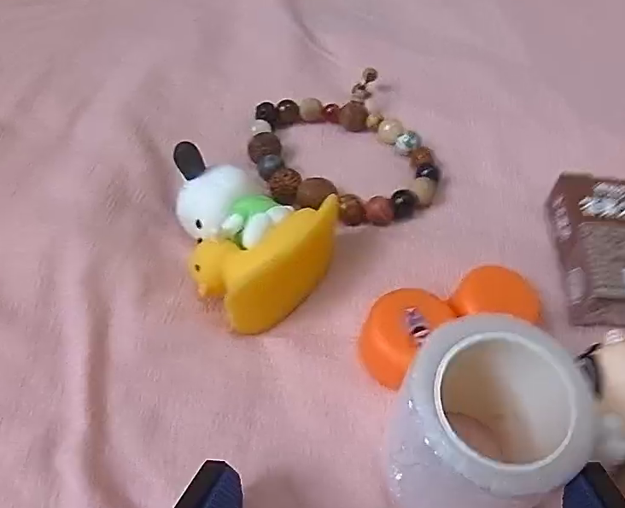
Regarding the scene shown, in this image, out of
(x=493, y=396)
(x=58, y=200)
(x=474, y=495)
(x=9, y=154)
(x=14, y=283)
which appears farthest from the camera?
(x=9, y=154)

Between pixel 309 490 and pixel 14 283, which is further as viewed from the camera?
pixel 14 283

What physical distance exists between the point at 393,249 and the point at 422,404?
3.17 inches

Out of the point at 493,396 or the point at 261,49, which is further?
the point at 261,49

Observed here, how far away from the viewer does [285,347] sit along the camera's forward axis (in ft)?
0.486

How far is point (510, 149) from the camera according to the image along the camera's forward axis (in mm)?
212

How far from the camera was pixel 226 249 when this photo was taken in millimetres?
150

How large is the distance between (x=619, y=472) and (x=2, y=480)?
17.3cm

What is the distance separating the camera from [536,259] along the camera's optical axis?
0.173 m

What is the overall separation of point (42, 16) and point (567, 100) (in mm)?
335

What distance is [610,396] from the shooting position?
0.120 m

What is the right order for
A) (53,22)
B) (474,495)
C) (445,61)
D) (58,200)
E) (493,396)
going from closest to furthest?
(474,495)
(493,396)
(58,200)
(445,61)
(53,22)

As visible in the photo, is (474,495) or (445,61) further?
(445,61)

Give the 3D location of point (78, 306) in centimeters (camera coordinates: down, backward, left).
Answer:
(1.4, -15.2, 7.3)

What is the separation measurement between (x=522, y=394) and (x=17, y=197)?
0.622 ft

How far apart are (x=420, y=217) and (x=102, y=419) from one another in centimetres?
12.3

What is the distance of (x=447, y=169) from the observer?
20.1 cm

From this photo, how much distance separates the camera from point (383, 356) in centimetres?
13.6

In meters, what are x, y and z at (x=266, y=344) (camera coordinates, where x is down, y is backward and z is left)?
(0.025, -0.148, 0.013)

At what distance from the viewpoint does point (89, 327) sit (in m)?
0.147

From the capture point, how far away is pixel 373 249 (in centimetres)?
17.3

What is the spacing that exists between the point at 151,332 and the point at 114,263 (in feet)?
0.099

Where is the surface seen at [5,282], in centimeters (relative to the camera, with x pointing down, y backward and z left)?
(0.5, -15.7, 10.5)
